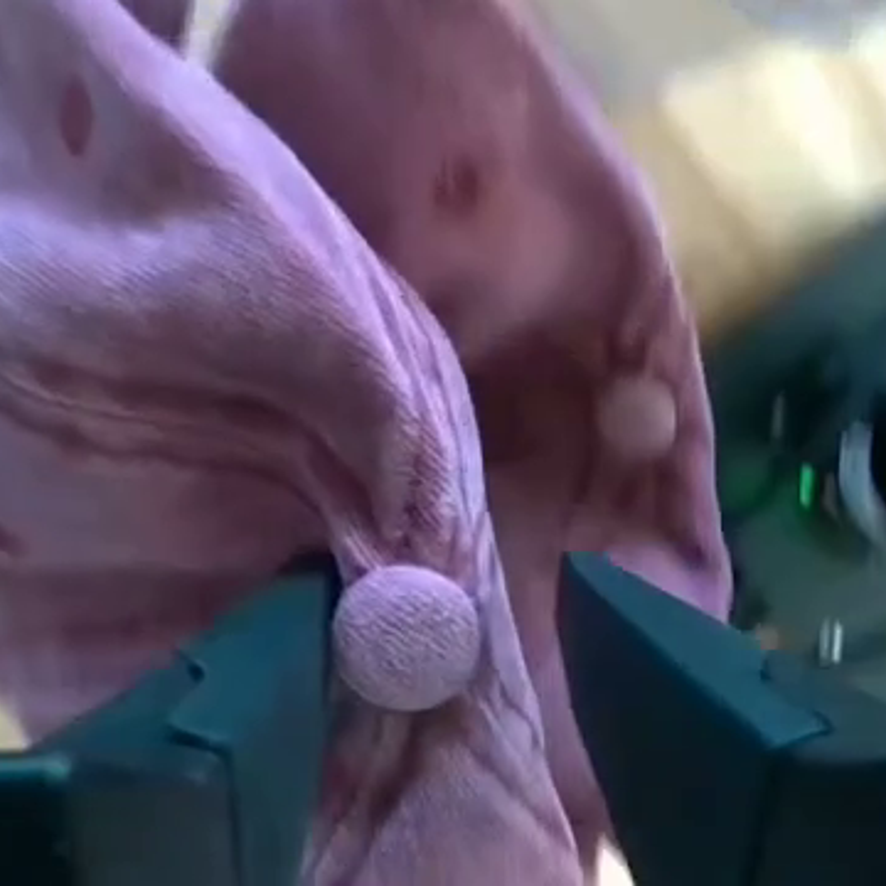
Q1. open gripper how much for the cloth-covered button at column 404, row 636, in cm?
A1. 1.6 centimeters

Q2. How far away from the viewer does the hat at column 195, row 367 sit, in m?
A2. 0.100 meters

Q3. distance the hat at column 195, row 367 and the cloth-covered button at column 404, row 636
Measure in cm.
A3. 4.2 centimeters

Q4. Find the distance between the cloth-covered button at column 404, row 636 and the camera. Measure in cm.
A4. 8.9 centimeters

